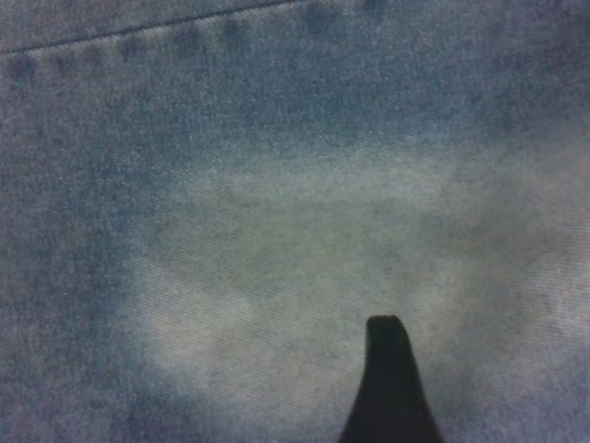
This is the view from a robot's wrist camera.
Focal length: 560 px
Question: I'd like the distance from the camera to the point at 416,172.
(A) 9.8in
(B) 3.8in
(C) 6.1in
(D) 15.7in
Answer: (C) 6.1in

Question: I'd like the distance from the camera to the point at 401,387.
(A) 1.8in
(B) 3.8in
Answer: (B) 3.8in

Question: I'd like the distance from the camera to the point at 389,402.
(A) 3.6in
(B) 1.9in
(C) 6.8in
(D) 1.0in
Answer: (A) 3.6in

Question: I'd like the distance from the camera to the point at 442,174.
(A) 8.9in
(B) 6.1in
(C) 12.9in
(D) 18.7in
Answer: (B) 6.1in

Question: I'd like the distance from the camera to the point at 355,427.
(A) 3.3in
(B) 5.7in
Answer: (A) 3.3in

Question: I'd like the distance from the camera to the point at 371,347.
(A) 4.3in
(B) 8.6in
Answer: (A) 4.3in

Question: I'm wondering how far the point at 389,402 is from the point at 355,427. Answer in inches.
Answer: 0.4in.

Question: How far is the point at 367,389 from me, looking through this camera?
(A) 2.2in
(B) 3.8in
Answer: (B) 3.8in

